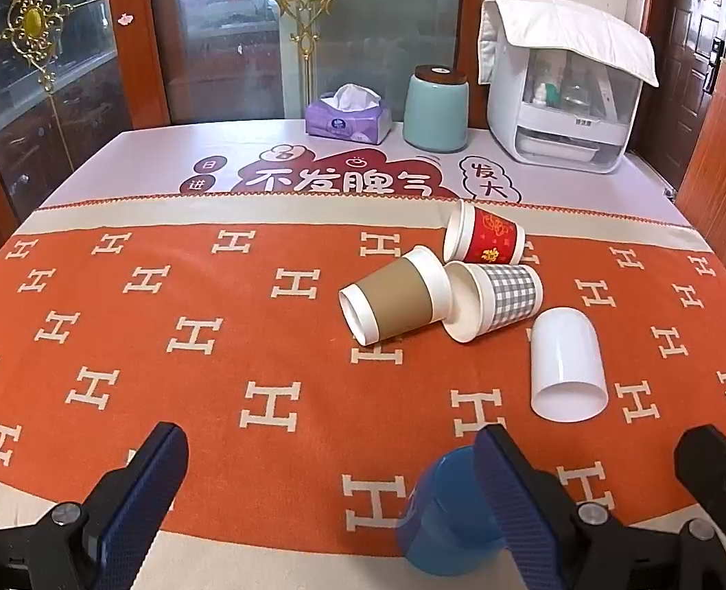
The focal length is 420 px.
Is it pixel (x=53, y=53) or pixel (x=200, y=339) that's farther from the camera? pixel (x=53, y=53)
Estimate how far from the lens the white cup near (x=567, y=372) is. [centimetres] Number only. 30.8
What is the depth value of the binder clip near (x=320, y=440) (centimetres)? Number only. No binder clip in view.
